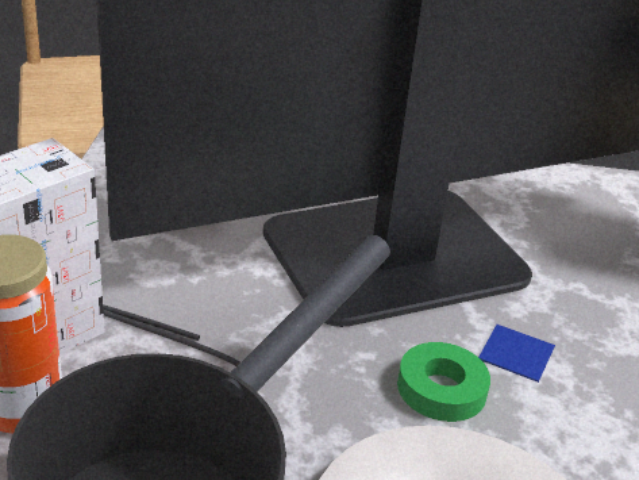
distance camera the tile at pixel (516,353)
81.1 cm.
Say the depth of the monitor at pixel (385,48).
76.9 cm.
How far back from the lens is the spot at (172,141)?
73.6 cm.
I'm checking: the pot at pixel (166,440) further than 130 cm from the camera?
No.
